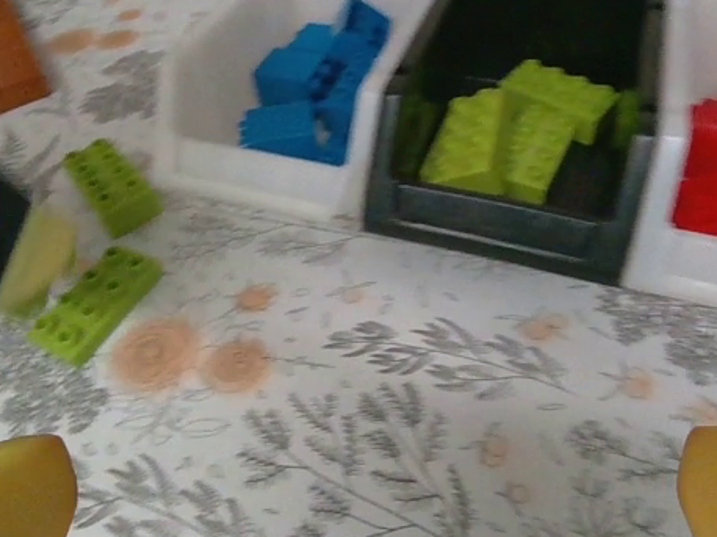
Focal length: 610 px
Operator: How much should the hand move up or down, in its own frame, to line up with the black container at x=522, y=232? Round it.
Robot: Down 2 inches
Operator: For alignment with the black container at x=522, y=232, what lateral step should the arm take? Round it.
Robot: Right 3 inches
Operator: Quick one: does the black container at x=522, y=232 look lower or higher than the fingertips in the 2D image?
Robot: Higher
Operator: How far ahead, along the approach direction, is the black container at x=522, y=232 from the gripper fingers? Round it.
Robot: 7 inches
